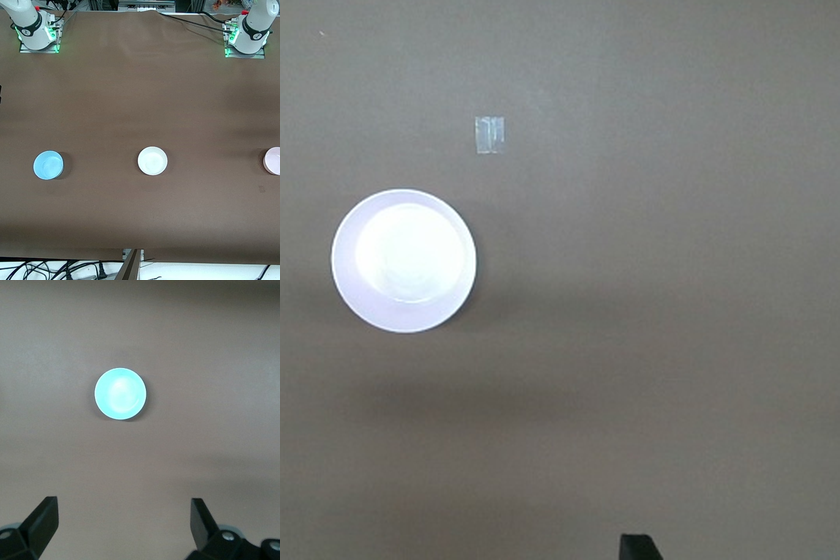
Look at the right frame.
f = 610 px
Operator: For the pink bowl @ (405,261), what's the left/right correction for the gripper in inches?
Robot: 2.3 inches to the left
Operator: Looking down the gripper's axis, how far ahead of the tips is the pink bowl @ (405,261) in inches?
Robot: 15.4 inches
